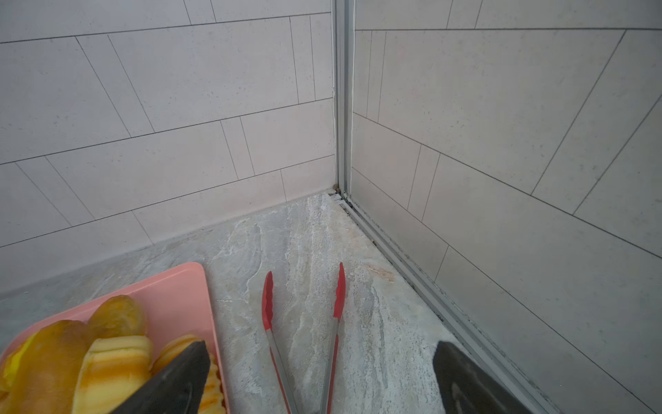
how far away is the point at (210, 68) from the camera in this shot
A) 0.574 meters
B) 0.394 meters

B) 0.394 meters

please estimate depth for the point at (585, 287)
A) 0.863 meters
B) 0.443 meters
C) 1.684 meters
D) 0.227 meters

D) 0.227 meters

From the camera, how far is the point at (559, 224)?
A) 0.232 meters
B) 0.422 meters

A) 0.232 meters

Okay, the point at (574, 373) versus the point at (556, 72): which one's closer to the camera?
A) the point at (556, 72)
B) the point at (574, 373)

A) the point at (556, 72)

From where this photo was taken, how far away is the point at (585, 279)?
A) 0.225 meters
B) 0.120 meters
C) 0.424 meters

A) 0.225 meters

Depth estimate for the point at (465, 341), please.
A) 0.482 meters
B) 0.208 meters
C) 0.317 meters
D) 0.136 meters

C) 0.317 meters

